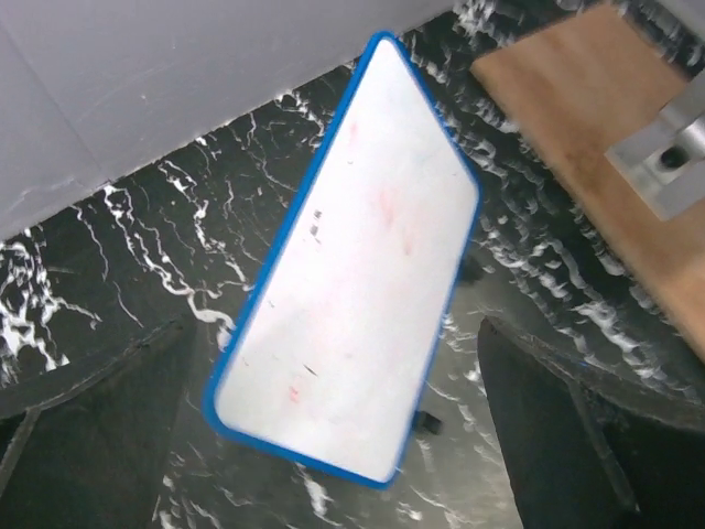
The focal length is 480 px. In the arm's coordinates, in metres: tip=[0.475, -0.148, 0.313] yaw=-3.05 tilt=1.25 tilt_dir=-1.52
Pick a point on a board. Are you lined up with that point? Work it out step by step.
Board: pixel (316, 385)
Going straight down, the gripper lands at: (311, 392)
Error right in the picture: about 0.004 m
Error up in the picture: about 0.006 m
Picture right, in the arm's axes = (cos(yaw), sin(yaw)) = (cos(-3.05), sin(-3.05)) = (-0.996, -0.091)
Picture up, in the arm's axes = (-sin(yaw), cos(yaw)) = (0.091, -0.996)
Move = error right * picture right + error up * picture up = 0.004 * (-0.996, -0.091) + 0.006 * (0.091, -0.996) = (-0.003, -0.006) m
Target = tip + move = (0.475, -0.148) + (-0.003, -0.006) = (0.472, -0.154) m
Length of the move = sqrt((-0.003)^2 + (-0.006)^2) = 0.007 m
Lined up (within 0.02 m)? 0.007 < 0.02, so yes
